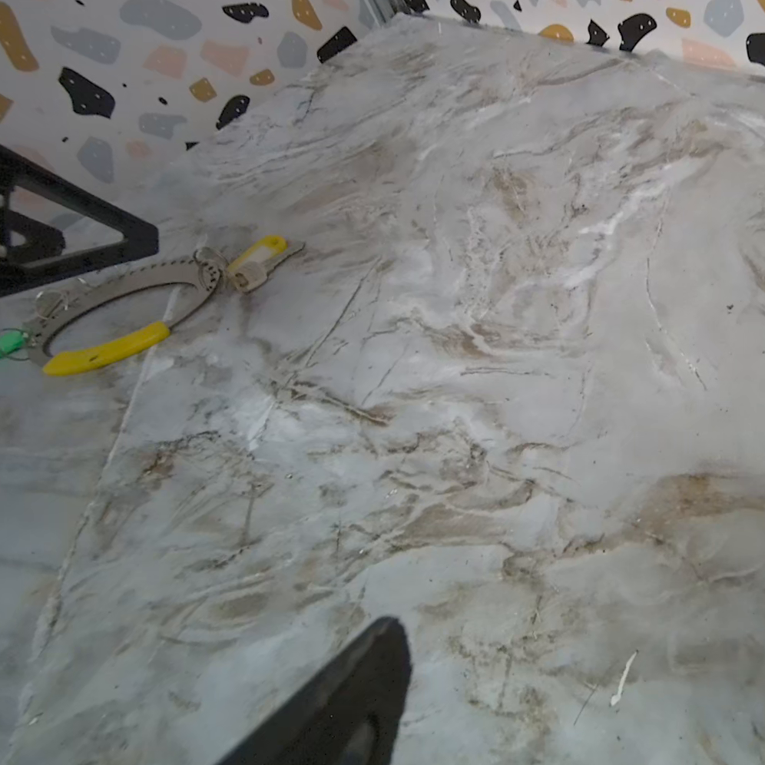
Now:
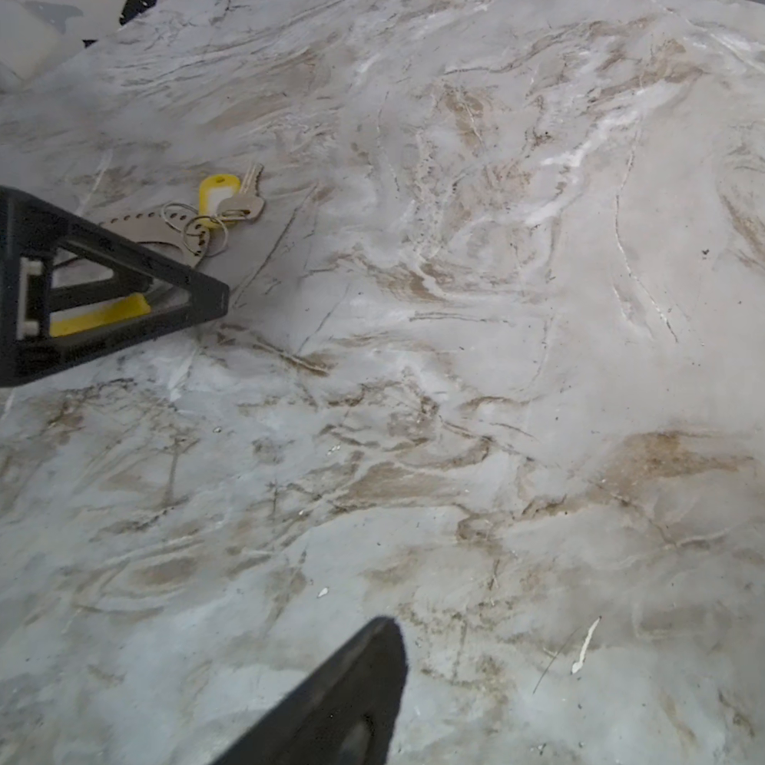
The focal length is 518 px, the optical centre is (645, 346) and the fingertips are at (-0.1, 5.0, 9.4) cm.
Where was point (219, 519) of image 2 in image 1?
[288, 557]
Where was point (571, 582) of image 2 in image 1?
[609, 617]
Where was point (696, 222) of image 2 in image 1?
[720, 280]
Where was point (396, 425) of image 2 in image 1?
[448, 470]
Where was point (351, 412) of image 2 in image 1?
[407, 459]
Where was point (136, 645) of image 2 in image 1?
[211, 674]
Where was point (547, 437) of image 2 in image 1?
[585, 479]
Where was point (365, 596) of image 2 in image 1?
[417, 629]
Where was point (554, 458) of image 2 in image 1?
[592, 500]
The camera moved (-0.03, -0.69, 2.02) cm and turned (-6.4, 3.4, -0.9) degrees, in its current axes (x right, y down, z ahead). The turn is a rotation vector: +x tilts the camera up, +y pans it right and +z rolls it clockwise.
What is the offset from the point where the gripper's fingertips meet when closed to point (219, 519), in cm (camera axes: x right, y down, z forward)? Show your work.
Same point in image 1: (288, 557)
Lens distortion: small
With the camera's turn undone = (288, 557) rotated by (6.4, -3.4, 0.9) degrees = (253, 494)
Parallax in x = 253 - 219 = 34 px
Pixels from centre = 253 - 645 = -392 px
Depth = (focal length · move right - pixels from centre · move ahead) / parallax = (518 · (-0.03) - (-392) · 2.02) / 34 = (-15.54 - (-791.84)) / 34 = 776.3 / 34 = 22.8 cm
Right of the camera ≈ -18.8 cm
Down from the camera ≈ 7.1 cm
Offset = (right, down, depth) - fingertips = (-18.8, 7.1, 22.8) - (-0.1, 5.0, 9.4) = (-18.7, 2.1, 13.4) cm
Between the fingers? no
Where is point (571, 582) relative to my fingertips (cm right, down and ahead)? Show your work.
Same point in image 1: (609, 617)
Lens distortion: small, but non-square pixels can throw off triangulation
Depth ≈ 20.5 cm
Right of the camera ≈ -3.0 cm
Down from the camera ≈ 8.8 cm
Offset = (right, down, depth) - fingertips = (-3.0, 8.8, 20.5) - (-0.1, 5.0, 9.4) = (-2.9, 3.8, 11.1) cm
Between the fingers? no
